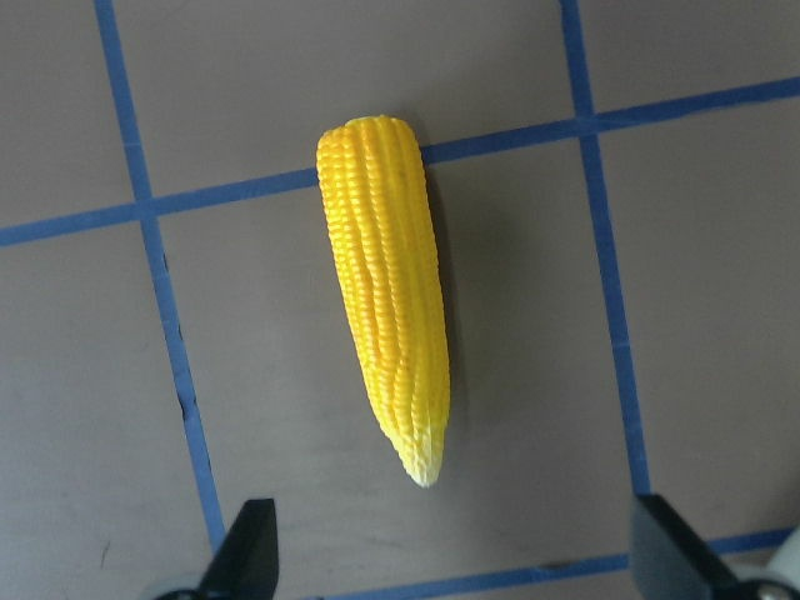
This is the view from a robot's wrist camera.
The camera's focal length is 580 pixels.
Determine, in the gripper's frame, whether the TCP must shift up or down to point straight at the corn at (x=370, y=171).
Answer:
up
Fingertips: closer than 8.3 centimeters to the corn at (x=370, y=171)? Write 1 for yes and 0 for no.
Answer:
0
